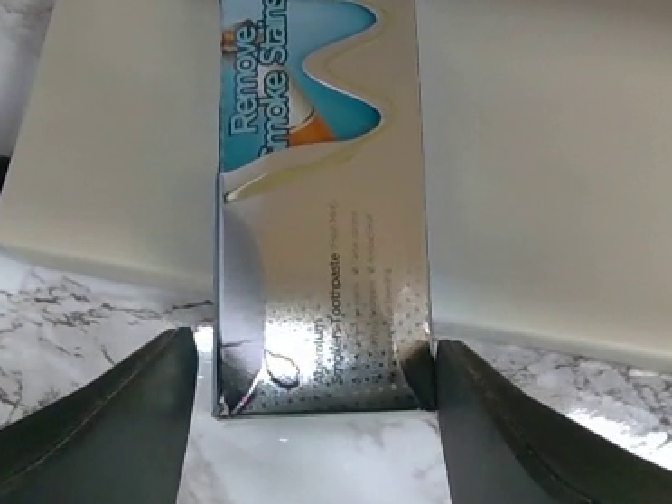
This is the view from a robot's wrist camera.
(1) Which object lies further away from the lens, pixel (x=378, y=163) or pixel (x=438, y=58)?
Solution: Probably pixel (x=438, y=58).
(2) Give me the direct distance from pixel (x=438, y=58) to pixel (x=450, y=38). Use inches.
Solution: I get 0.3 inches.
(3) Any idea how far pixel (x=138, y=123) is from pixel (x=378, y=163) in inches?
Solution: 3.3 inches or so.
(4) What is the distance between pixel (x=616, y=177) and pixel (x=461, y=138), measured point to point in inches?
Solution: It's about 1.8 inches.
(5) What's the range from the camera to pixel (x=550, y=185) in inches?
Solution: Pixel (x=550, y=185) sits about 7.9 inches away.
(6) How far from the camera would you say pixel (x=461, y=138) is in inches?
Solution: It's roughly 8.1 inches from the lens.
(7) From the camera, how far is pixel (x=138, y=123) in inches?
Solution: That's 8.0 inches.
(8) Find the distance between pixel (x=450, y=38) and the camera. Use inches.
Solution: That's 8.3 inches.
